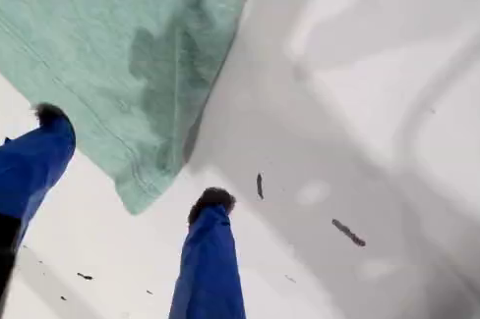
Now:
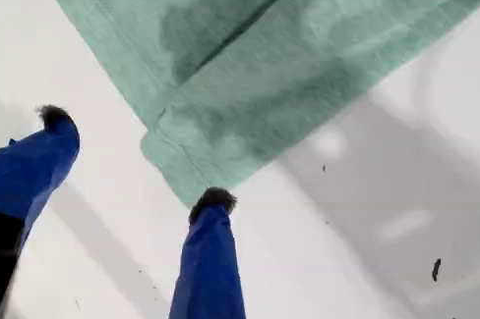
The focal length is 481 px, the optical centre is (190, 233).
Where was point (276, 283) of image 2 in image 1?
[135, 231]
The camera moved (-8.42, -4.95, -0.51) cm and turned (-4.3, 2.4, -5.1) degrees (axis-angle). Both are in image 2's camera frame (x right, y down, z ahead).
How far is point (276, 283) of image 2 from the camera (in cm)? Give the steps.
Match in image 1: (135, 231)
Lens distortion: small
Corrected for the turn = (135, 231) rotated by (4.3, -2.4, 5.1) degrees = (116, 189)
Shift in x = 116 − 276 = -160 px
Pixels from centre = 116 − 190 = -74 px
Depth = (focal length × move right − pixels from centre × move ahead) ÷ shift = (481 × (-8.42) − (-74) × (-0.51)) ÷ (-160) = (-4050.02 − 37.74) ÷ (-160) = -4087.76 ÷ (-160) = 25.5 cm
